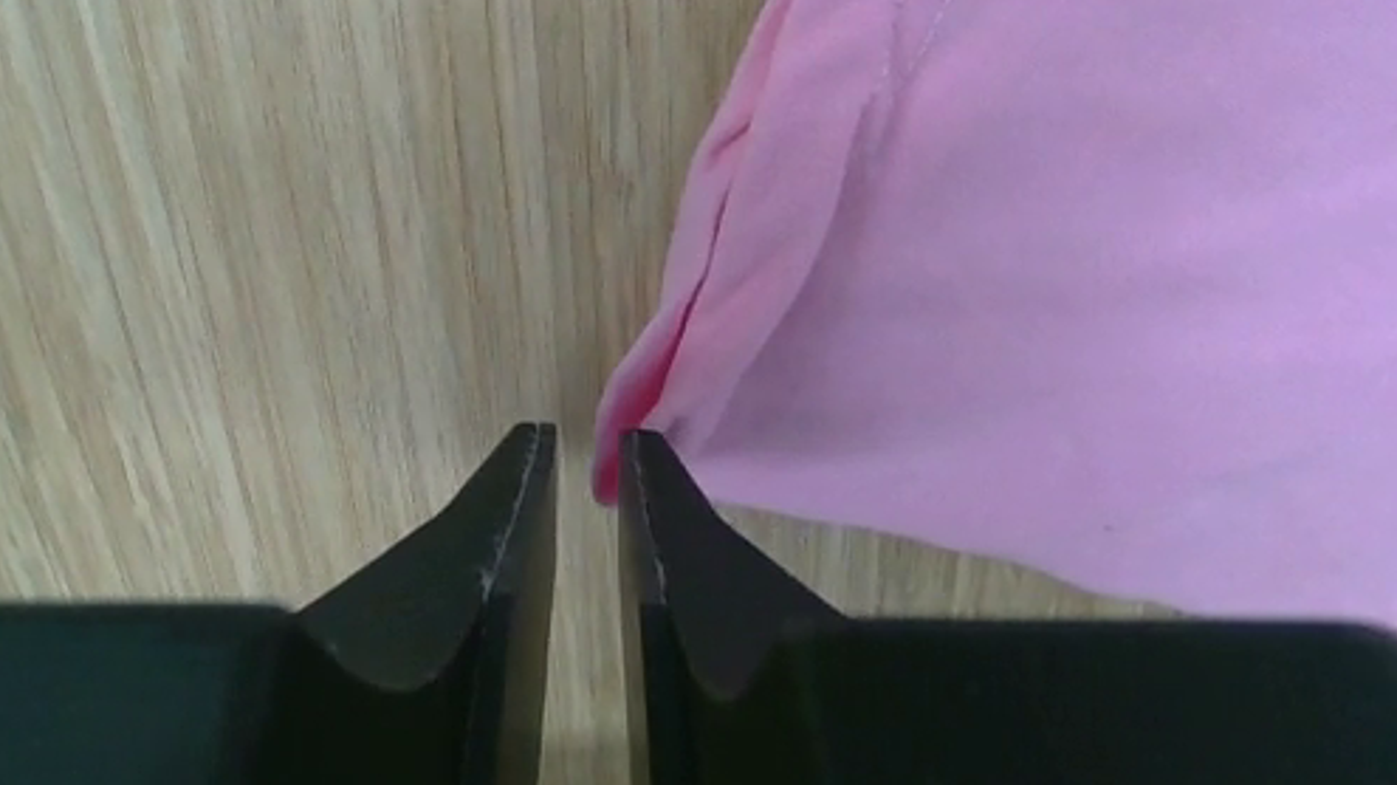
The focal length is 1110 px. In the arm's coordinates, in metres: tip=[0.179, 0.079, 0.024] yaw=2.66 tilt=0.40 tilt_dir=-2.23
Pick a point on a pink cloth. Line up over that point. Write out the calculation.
Pink cloth: at (1082, 266)
Where the gripper would land: (572, 388)
Error right in the image ≈ 0.073 m
Error up in the image ≈ 0.019 m
Image right, in the arm's axes = (cos(yaw), sin(yaw)) = (cos(2.66), sin(2.66)) = (-0.886, 0.463)
Image up, in the arm's axes = (-sin(yaw), cos(yaw)) = (-0.463, -0.886)
Move = error right · image right + error up · image up = 0.073 · (-0.886, 0.463) + 0.019 · (-0.463, -0.886) = (-0.073, 0.017) m
Goal = tip + move = (0.179, 0.079) + (-0.073, 0.017) = (0.106, 0.096) m
Distance to move = √((-0.073)² + 0.017²) = 0.075 m
Lined up already (within 0.02 m)? 0.075 ≥ 0.02, so no
